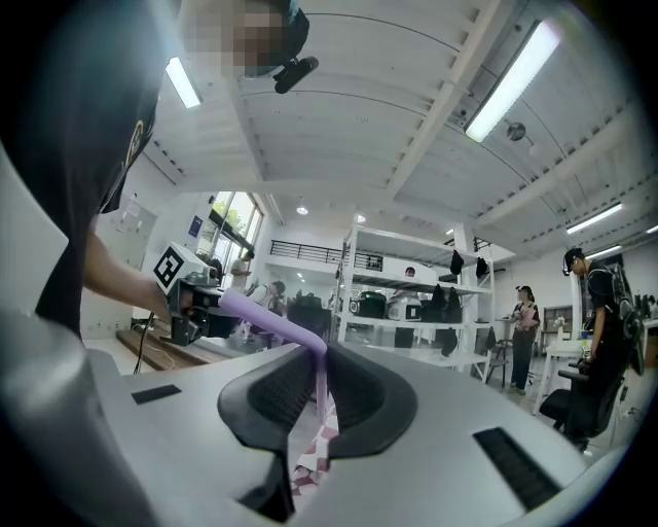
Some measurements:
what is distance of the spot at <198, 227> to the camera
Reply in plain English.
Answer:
Close to 2.87 meters.
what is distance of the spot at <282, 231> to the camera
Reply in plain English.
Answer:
Close to 6.90 meters.
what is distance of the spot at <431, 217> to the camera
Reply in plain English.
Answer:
Close to 2.19 meters.
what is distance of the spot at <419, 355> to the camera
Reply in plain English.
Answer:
Close to 1.43 meters.
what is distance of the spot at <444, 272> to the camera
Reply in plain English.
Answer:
Close to 4.41 meters.
